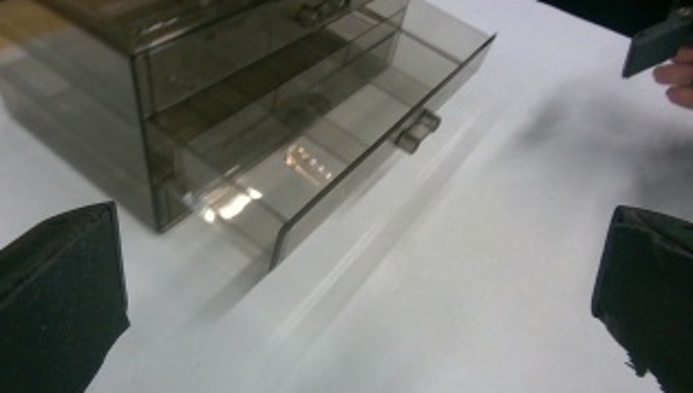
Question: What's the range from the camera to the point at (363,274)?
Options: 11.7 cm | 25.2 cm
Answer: 25.2 cm

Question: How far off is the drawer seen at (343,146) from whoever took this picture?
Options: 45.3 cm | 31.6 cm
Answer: 31.6 cm

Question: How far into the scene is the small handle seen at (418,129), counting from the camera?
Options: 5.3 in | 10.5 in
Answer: 10.5 in

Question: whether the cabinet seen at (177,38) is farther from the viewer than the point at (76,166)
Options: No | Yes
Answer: No

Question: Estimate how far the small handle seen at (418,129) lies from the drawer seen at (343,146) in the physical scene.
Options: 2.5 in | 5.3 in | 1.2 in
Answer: 2.5 in

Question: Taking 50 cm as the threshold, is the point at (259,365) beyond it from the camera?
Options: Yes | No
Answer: No

